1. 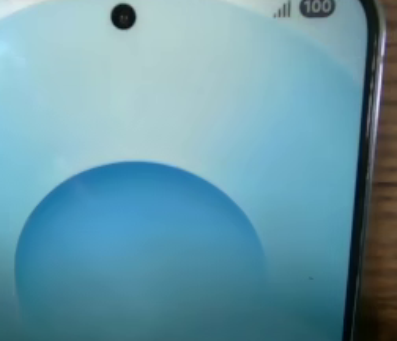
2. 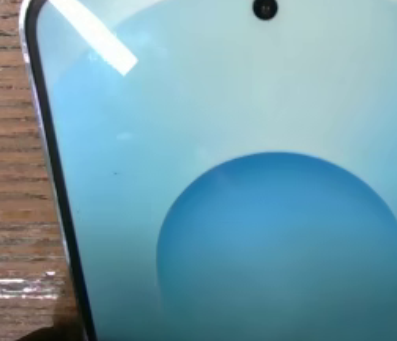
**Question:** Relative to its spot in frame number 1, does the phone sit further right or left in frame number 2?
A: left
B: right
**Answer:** B

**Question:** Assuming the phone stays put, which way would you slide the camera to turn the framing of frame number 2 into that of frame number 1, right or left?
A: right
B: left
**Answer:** A

